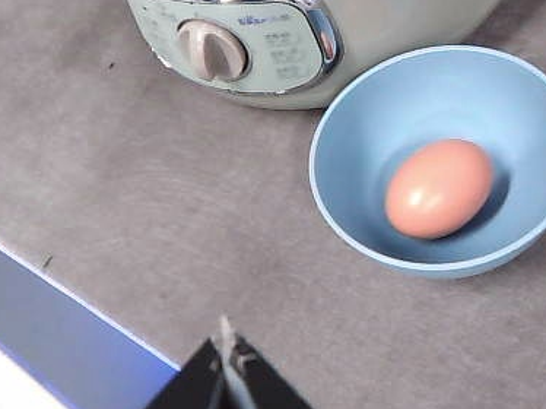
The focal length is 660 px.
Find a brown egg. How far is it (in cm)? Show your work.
Pixel: (437, 190)
Edges: (398, 230), (481, 147)
Span in pixels = √((481 - 398)² + (230 - 147)²) = 117 px
True span ≈ 5.7 cm
Depth = focal length × true span / span in pixels = 660 × 5.7 / 117 = 32.2 cm
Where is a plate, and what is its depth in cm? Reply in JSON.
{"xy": [346, 168], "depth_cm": 35.2}
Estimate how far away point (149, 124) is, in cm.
45.6
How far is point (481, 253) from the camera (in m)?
0.324
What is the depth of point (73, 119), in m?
0.483
